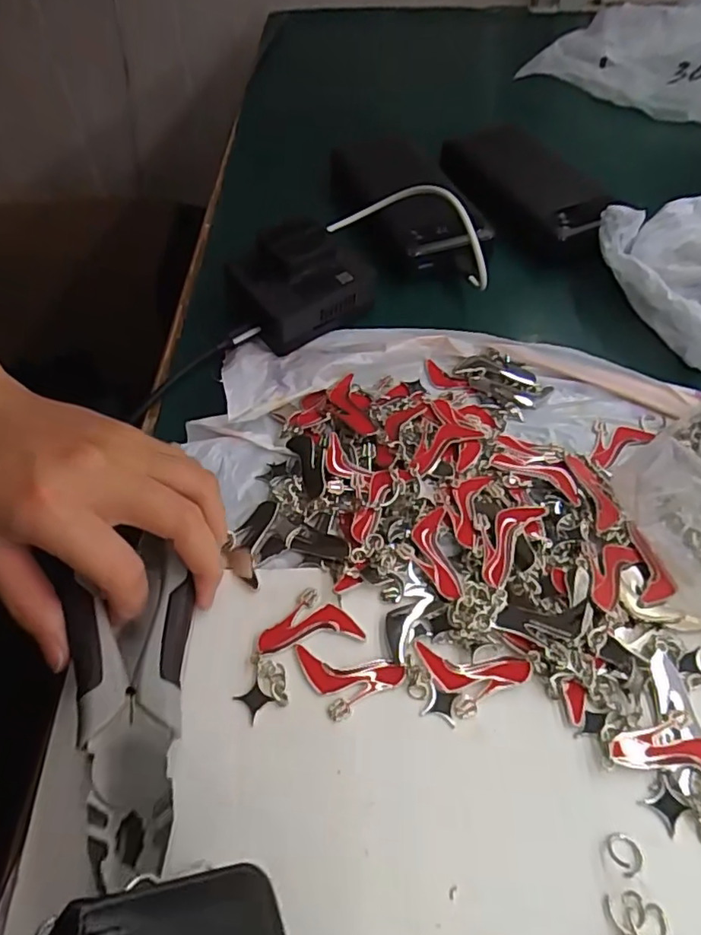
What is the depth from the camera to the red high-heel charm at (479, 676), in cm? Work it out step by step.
Edges: (413, 649), (531, 670)
Physical span across the line of sight ≈ 5.0 cm
Span in pixels = √((531 - 413)² + (670 - 649)²) = 120 px
Focal length ≈ 580 px
Depth = focal length · physical span / span in pixels = 580 · 5.0 / 120 = 24.2 cm
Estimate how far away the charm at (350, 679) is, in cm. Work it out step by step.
Edges: (295, 655), (405, 677)
Physical span across the line of sight ≈ 4.7 cm
Span in pixels = √((405 - 295)² + (677 - 655)²) = 112 px
Depth = focal length · physical span / span in pixels = 580 · 4.7 / 112 = 24.3 cm
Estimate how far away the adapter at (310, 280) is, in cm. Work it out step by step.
Edges: (243, 320), (367, 262)
Physical span across the line of sight ≈ 8.7 cm
Span in pixels = √((367 - 243)² + (320 - 262)²) = 137 px
Depth = focal length · physical span / span in pixels = 580 · 8.7 / 137 = 36.8 cm
